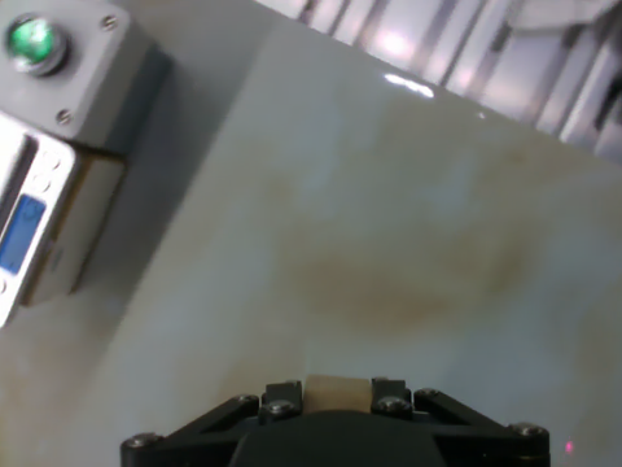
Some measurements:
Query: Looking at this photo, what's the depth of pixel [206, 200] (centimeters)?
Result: 37 cm or so.
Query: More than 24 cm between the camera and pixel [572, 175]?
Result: Yes.
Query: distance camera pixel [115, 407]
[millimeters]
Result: Roughly 377 mm.
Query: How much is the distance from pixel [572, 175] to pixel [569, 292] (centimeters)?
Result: Looks like 7 cm.
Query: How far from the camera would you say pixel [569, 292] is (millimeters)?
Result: Its depth is about 355 mm.
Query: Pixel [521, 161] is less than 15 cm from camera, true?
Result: No.
